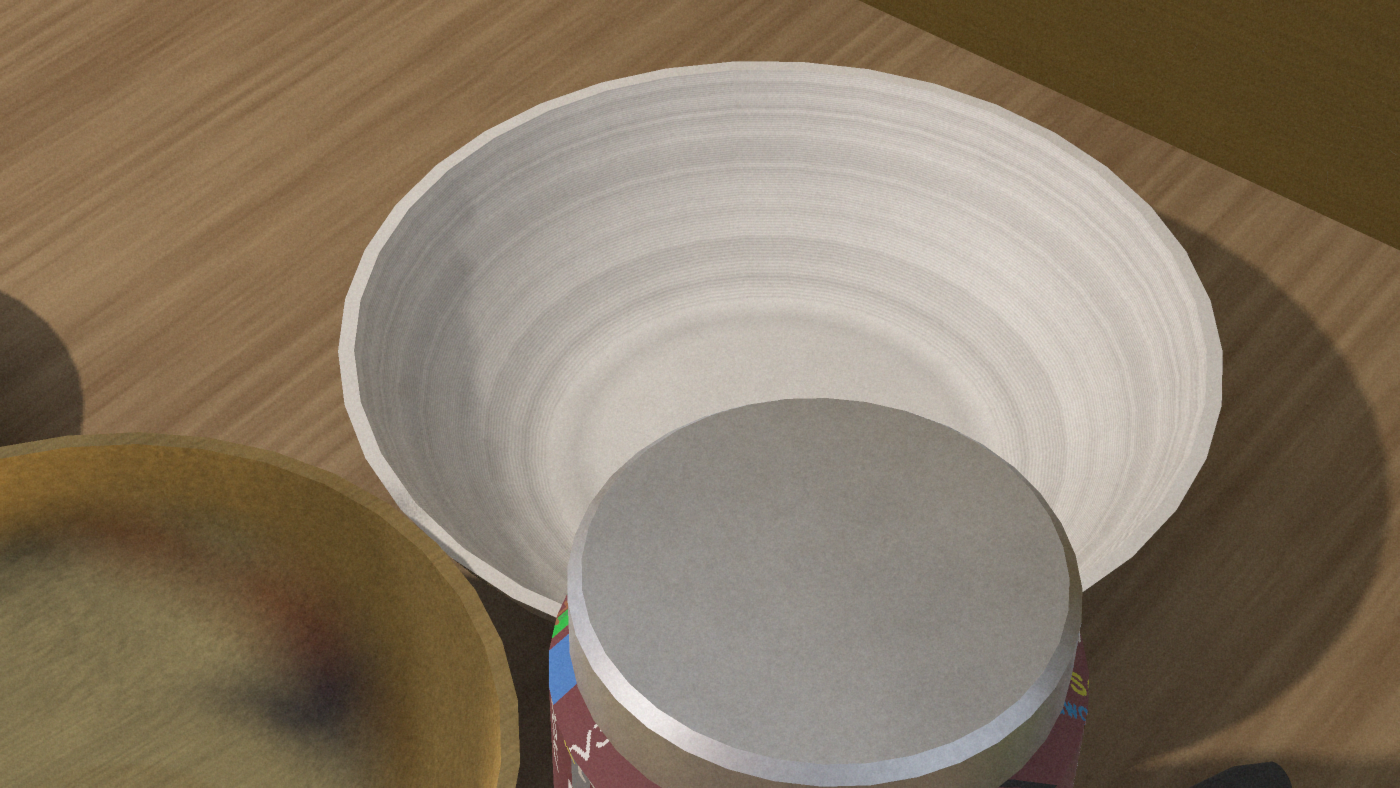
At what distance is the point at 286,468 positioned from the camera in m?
0.440

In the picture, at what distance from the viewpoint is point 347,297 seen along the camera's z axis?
480mm

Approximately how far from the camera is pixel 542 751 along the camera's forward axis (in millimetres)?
450

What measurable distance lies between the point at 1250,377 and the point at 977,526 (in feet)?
0.637

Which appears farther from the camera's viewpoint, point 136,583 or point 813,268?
point 813,268

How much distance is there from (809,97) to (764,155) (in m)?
0.016

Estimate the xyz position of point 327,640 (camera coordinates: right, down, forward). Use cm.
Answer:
(-6.7, 4.4, 44.4)

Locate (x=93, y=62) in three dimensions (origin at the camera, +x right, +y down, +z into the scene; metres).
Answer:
(-0.146, -0.080, 0.597)

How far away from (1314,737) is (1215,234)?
141mm

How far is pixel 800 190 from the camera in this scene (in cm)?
53.7

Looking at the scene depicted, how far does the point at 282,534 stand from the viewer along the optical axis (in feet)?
1.462

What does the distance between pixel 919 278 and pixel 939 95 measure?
0.039m

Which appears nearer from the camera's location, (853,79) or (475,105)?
(853,79)

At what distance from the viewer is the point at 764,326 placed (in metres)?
0.526

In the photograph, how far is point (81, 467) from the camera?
0.445m

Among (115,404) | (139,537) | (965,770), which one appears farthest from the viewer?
(115,404)

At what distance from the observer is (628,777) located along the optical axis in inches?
13.21
